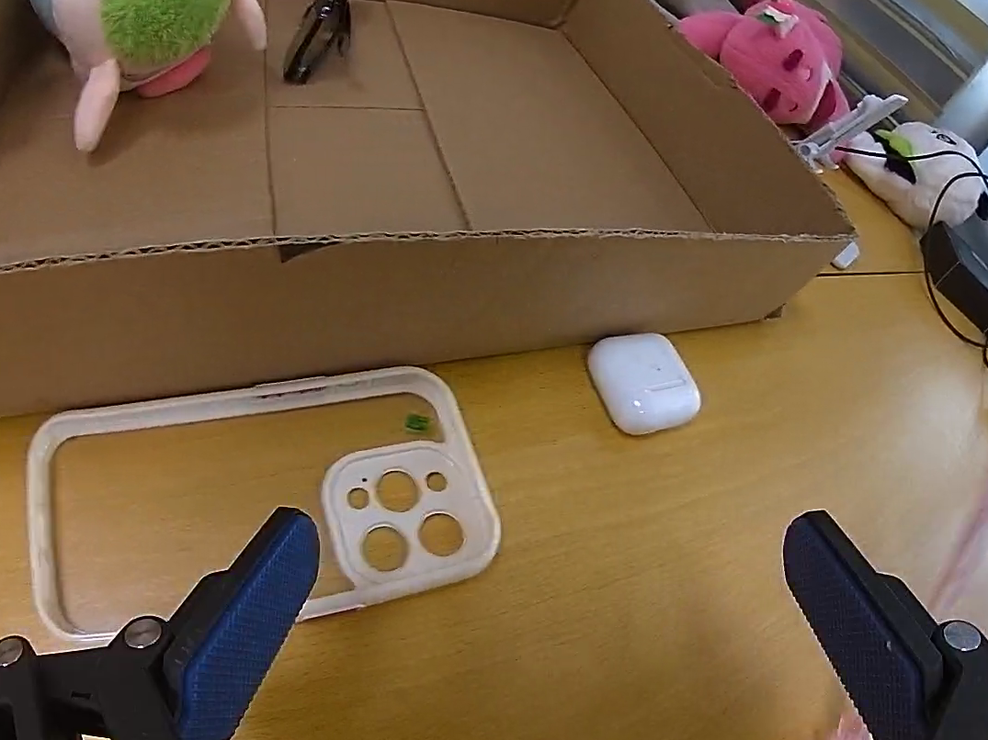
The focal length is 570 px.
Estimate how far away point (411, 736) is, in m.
0.13
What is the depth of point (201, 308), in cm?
11.7
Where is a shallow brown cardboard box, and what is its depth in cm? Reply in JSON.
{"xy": [284, 294], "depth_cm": 12.6}
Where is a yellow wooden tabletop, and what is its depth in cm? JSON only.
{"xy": [560, 679], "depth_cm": 15.7}
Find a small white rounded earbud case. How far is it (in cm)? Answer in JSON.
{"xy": [642, 381], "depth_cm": 22.1}
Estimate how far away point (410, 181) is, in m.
0.25
